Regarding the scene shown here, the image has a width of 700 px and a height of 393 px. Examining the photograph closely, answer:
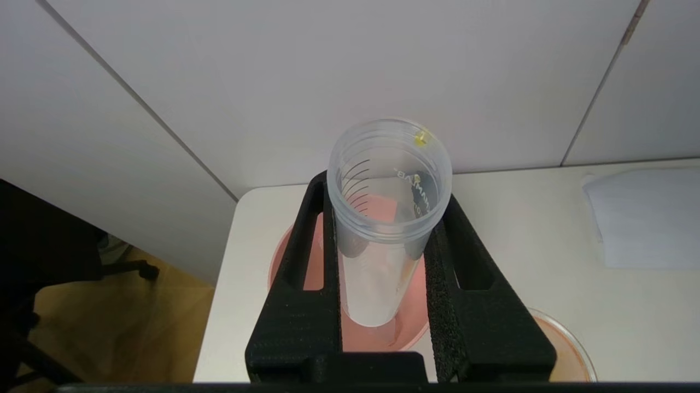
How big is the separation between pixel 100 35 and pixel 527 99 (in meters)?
0.35

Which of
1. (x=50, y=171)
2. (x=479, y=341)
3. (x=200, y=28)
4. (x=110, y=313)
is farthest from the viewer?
(x=110, y=313)

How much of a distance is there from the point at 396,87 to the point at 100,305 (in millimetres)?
1501

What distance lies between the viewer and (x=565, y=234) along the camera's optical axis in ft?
1.13

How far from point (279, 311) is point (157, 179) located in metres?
0.46

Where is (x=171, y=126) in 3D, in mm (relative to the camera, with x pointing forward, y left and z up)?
(356, 178, 69)

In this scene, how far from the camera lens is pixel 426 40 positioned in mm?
260

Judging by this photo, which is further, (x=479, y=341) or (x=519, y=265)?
(x=519, y=265)

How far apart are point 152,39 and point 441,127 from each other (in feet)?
0.85

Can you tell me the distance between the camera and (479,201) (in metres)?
0.38

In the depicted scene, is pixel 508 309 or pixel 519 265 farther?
pixel 519 265

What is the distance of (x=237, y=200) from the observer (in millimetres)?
493

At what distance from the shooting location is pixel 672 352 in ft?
0.92

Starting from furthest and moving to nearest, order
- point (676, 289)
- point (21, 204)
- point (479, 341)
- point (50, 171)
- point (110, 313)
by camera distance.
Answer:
point (110, 313), point (21, 204), point (50, 171), point (676, 289), point (479, 341)

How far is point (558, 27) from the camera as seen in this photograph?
246 millimetres

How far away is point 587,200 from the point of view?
1.169ft

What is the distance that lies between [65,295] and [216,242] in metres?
1.15

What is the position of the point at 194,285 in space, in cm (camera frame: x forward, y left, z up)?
(126.6, 54.8, -33.2)

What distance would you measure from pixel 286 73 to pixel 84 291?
153.5 centimetres

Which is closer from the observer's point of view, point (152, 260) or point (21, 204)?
point (21, 204)

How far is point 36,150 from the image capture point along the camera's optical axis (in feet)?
1.42

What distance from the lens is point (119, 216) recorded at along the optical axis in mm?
626

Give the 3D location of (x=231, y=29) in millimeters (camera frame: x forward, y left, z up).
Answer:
(259, 85, 122)
